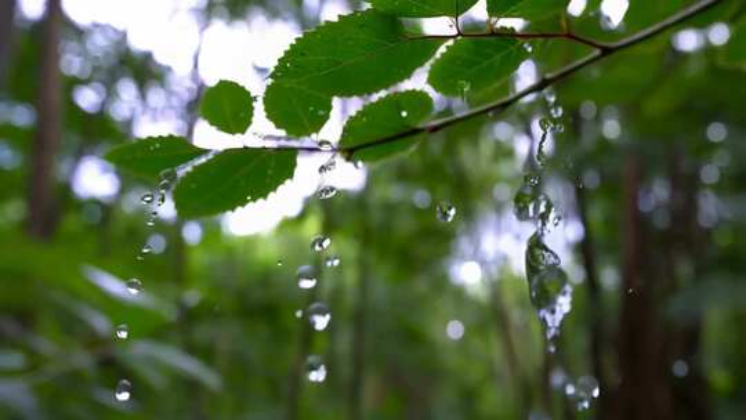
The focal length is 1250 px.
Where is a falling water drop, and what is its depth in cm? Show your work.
Pixel: (547, 286)
Endpoints: (536, 232), (551, 350)
Apparent size = sqrt((551 - 536)^2 + (350 - 232)^2) = 119 px
Actual size ≈ 3.7 cm
Depth = focal length * actual size / apparent size = 1250 * 3.7 / 119 = 38.9 cm
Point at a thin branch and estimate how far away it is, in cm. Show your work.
Pixel: (520, 36)
Endpoints: (409, 36), (608, 46)
Apparent size = sqrt((608 - 409)^2 + (46 - 36)^2) = 199 px
Actual size ≈ 5.5 cm
Depth = focal length * actual size / apparent size = 1250 * 5.5 / 199 = 34.5 cm
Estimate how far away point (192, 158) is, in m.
0.360
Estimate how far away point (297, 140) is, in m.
0.367
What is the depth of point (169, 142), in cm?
36.1
